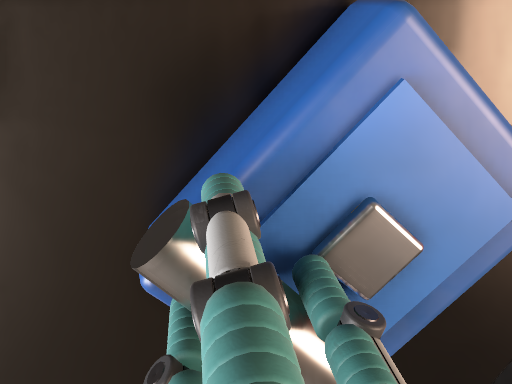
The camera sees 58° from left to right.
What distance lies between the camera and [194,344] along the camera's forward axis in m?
0.158

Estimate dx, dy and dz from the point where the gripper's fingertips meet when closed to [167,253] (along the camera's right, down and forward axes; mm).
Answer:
(-24, -11, -26)

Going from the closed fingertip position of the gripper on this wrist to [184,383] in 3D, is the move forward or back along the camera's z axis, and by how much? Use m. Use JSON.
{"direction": "back", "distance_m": 0.031}

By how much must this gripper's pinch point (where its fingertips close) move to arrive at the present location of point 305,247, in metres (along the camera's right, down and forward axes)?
(0.025, -0.007, 0.023)

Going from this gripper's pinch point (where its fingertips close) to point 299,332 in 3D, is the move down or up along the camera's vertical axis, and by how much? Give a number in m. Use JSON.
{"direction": "down", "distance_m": 0.021}

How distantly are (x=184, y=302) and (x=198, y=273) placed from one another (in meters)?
0.014

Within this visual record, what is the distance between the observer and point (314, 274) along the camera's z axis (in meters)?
0.175

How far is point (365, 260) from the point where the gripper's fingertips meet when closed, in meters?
0.055

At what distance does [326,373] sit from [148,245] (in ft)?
0.275

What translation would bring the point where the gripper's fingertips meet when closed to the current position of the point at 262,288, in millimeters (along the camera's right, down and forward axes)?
(5, -13, -85)

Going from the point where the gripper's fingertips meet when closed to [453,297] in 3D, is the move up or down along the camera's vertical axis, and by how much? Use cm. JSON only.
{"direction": "down", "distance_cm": 2.0}

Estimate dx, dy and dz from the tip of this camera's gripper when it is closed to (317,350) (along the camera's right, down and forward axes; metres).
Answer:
(0.027, 0.029, 0.001)

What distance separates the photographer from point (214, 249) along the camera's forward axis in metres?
0.110

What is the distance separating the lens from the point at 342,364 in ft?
0.448

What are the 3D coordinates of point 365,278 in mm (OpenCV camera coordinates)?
(47, 37, 199)

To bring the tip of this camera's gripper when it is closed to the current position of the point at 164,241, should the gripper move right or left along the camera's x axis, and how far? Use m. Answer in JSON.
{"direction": "left", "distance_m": 0.026}

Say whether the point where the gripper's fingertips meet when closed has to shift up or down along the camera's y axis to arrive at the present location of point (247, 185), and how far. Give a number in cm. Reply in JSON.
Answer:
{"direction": "up", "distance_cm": 3.4}

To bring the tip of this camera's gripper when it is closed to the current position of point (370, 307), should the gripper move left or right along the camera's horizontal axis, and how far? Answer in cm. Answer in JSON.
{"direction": "right", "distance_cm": 4.3}

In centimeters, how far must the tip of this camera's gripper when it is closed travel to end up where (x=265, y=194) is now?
3.4
